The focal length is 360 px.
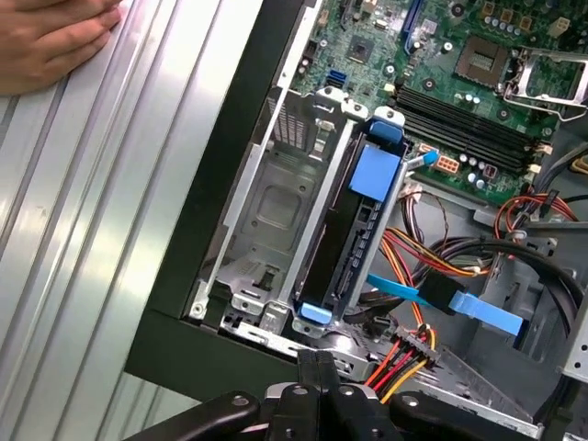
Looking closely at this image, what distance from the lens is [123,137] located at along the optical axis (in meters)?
0.357

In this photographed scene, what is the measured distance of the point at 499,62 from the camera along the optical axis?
1.103ft

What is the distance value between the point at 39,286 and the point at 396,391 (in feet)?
1.154

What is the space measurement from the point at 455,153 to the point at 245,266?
22.0 centimetres

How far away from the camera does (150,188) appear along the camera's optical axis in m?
0.358

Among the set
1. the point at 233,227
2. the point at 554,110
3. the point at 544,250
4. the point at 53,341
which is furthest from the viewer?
the point at 53,341

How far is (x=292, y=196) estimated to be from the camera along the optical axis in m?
0.353

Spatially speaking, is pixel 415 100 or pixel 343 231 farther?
pixel 415 100

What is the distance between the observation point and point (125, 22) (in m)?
0.356

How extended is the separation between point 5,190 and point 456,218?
0.442 m

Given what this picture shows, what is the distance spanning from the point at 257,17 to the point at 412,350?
0.607 feet

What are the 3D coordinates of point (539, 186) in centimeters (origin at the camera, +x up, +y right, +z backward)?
(3.5, 22.6, -33.1)

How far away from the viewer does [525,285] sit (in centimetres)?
29.6

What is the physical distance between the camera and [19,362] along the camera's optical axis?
1.174 ft

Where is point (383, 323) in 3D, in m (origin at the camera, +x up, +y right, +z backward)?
(-0.075, 0.068, -0.276)

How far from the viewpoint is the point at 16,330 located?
35.7 centimetres

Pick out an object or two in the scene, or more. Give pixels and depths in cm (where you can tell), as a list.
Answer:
- blue data cable (442,299)
- drive cage (266,211): 35.4 cm
- red-yellow power plug (410,353): 18.2 cm
- disk (353,238): 20.2 cm

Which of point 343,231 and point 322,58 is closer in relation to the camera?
point 343,231
